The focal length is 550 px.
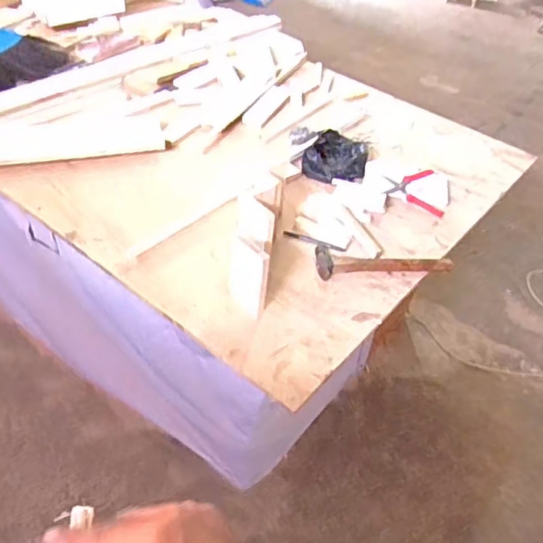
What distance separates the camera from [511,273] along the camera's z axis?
7.080 feet

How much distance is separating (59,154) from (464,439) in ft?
4.714

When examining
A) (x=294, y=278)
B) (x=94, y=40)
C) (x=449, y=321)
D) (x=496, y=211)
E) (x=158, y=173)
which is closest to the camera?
(x=294, y=278)

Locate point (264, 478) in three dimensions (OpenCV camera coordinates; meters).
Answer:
(-0.019, 0.571, 1.520)

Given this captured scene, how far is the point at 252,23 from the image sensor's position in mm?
1912

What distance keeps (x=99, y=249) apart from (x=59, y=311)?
667mm

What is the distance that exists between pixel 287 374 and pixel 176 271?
0.332 m

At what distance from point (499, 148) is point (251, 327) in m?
0.950

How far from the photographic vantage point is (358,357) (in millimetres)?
1822

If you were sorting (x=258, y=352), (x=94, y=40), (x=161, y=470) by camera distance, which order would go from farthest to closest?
(x=94, y=40), (x=161, y=470), (x=258, y=352)

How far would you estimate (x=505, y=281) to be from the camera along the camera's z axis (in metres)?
2.158

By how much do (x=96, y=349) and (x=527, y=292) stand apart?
1569 mm

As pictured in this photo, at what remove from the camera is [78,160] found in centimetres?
135.5

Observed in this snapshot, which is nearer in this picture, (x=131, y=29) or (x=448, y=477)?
(x=448, y=477)

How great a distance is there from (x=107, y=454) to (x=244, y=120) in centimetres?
101.8

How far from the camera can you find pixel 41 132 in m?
1.400

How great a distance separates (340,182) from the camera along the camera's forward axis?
4.416 feet

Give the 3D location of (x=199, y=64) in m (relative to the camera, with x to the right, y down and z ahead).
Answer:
(-0.222, -0.638, 1.691)

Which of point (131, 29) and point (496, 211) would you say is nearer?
point (131, 29)

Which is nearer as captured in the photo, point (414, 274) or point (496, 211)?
point (414, 274)

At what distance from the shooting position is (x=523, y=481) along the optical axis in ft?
5.302

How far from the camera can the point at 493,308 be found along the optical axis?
7.054 feet

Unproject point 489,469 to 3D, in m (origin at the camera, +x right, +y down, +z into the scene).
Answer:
(0.654, 0.593, 1.646)
